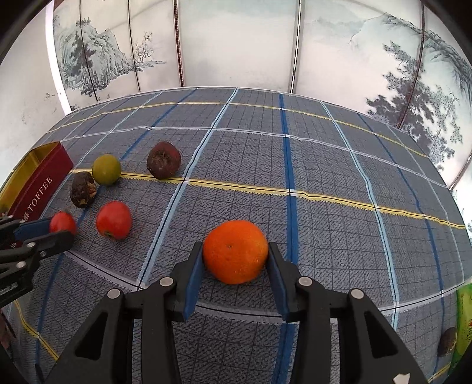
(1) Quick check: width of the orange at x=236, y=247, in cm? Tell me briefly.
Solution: The width of the orange at x=236, y=247 is 3.9cm.
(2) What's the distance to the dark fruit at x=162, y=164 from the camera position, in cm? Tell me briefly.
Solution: Looking through the camera, the dark fruit at x=162, y=164 is about 16.4cm away.
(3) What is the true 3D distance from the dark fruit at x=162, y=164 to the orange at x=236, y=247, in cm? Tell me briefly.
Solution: From the dark fruit at x=162, y=164 to the orange at x=236, y=247 it is 11.3cm.
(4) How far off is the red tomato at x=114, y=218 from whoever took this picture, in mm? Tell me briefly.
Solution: The red tomato at x=114, y=218 appears at a camera distance of 116mm.
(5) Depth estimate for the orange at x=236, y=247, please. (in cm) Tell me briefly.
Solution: The camera sees the orange at x=236, y=247 at a depth of 9.9cm.
